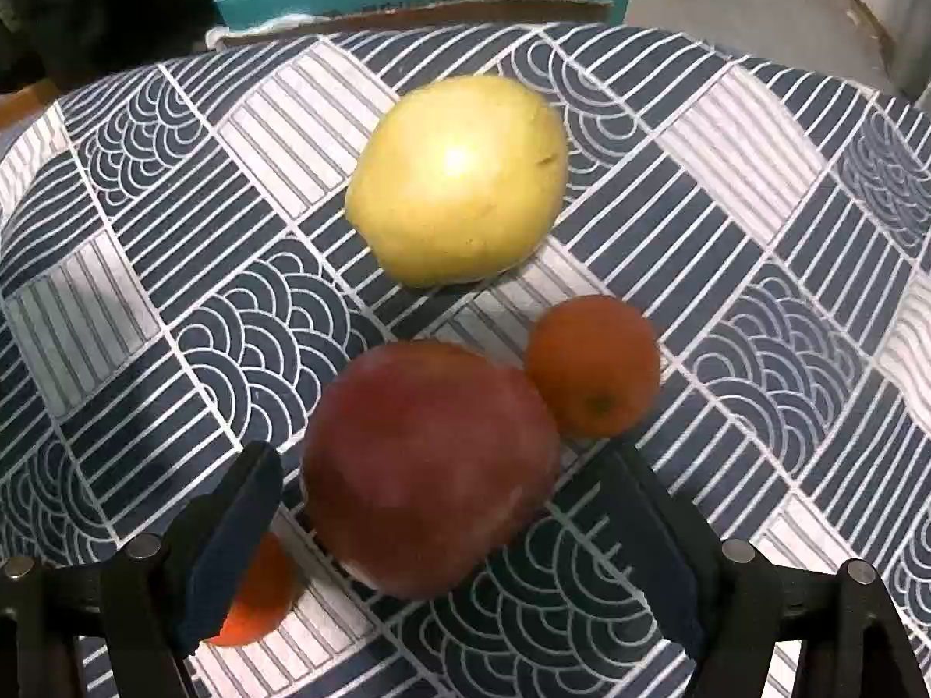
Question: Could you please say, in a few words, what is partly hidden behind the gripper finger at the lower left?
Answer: A small orange fruit

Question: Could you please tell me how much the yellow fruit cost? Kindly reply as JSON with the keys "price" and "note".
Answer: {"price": null, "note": "The price can't be told from the photo."}

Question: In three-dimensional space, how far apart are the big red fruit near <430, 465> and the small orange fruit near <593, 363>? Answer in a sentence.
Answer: It comes to 64 millimetres.

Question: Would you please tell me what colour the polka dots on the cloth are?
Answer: The cloth doesn't have polka dots; it is patterned with diamonds filled with white lines and arcs.

